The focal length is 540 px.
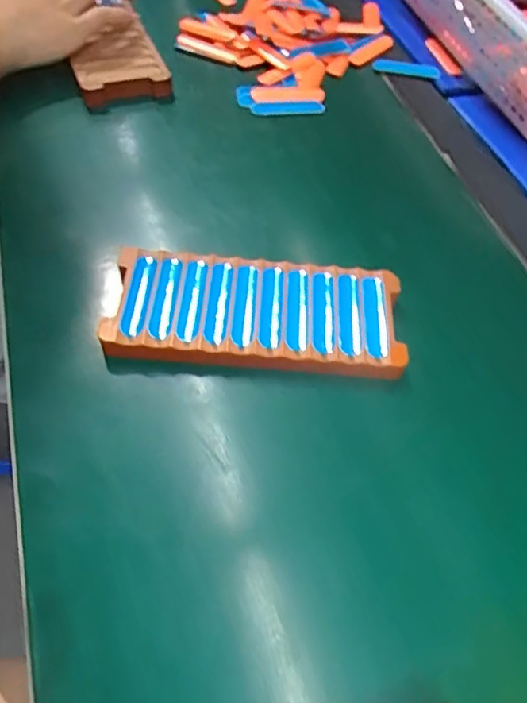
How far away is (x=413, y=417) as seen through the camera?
0.316m

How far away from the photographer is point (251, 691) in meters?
0.228

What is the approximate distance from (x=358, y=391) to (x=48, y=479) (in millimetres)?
176

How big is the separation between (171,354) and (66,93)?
11.31 inches

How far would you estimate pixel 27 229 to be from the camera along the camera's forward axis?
1.274ft

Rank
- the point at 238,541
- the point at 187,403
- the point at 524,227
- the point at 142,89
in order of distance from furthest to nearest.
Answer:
the point at 142,89 > the point at 524,227 > the point at 187,403 > the point at 238,541

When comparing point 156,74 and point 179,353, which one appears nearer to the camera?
point 179,353

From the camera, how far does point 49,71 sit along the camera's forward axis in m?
0.464

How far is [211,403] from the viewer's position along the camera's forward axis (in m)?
0.307

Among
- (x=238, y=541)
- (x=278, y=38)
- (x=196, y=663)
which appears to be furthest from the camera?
(x=278, y=38)

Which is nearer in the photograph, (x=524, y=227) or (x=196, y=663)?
(x=196, y=663)

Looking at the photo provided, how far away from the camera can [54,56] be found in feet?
1.527

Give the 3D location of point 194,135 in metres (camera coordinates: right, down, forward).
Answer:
(-0.055, -0.174, 0.446)

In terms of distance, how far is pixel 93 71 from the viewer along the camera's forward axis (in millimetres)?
452

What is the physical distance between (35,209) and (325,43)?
323 mm

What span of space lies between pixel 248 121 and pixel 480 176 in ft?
0.651

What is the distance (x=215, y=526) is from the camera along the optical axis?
26.6cm

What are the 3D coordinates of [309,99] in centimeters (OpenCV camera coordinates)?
(4.0, -22.0, 48.4)

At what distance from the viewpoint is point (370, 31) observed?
0.568 metres

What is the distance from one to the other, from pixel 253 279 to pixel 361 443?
0.122m

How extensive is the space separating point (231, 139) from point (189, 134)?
3.4 cm

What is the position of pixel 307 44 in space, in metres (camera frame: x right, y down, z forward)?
(0.043, -0.293, 0.531)

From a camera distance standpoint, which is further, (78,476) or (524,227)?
(524,227)
